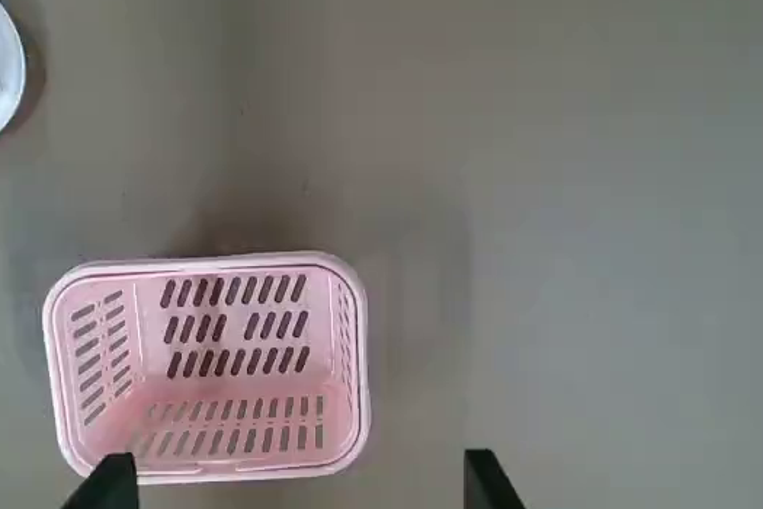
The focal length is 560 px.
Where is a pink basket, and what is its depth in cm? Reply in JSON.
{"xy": [220, 370], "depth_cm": 63.7}
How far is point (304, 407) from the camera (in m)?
0.60
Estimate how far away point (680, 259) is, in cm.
62.1
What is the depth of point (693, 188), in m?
0.61
